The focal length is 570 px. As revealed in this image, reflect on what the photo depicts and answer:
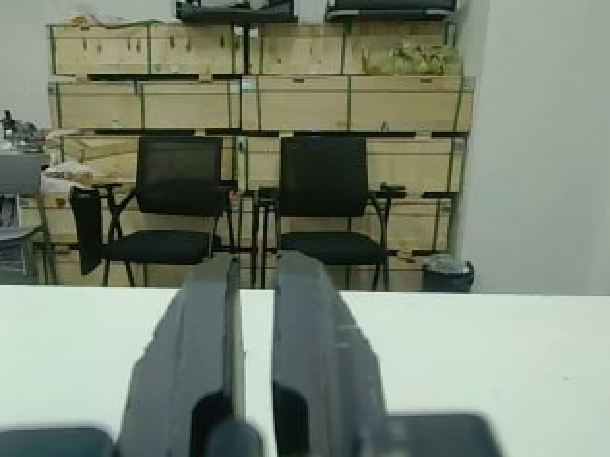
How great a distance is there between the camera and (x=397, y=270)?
10.887ft

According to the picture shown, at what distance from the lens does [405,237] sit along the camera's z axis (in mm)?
3285

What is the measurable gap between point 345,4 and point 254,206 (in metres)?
1.148

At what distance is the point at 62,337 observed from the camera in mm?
520

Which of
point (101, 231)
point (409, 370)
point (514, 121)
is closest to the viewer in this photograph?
point (409, 370)

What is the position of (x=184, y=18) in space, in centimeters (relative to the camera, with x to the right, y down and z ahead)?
(-64.9, -112.1, 317.7)

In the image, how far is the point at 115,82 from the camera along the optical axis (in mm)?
3268

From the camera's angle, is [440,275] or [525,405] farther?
[440,275]

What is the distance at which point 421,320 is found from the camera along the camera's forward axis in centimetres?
60.4

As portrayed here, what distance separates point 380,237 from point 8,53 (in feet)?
11.218

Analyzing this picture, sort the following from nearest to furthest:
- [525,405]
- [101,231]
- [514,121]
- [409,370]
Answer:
1. [525,405]
2. [409,370]
3. [101,231]
4. [514,121]

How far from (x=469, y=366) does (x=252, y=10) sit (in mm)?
2968

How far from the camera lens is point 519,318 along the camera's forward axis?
0.623 m

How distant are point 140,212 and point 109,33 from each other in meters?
1.041

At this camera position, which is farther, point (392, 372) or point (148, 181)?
point (148, 181)

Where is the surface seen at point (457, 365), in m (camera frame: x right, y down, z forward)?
(0.130, 0.117, 0.493)

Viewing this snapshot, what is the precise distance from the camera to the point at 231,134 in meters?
3.249

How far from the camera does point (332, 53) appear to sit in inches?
127.60

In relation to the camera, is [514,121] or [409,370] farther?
[514,121]

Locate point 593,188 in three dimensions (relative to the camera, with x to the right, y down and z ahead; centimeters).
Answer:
(135.4, -17.8, 287.7)

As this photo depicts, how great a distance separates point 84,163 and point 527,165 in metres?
2.355

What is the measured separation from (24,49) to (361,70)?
2.870m

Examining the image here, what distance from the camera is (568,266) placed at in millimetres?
2943
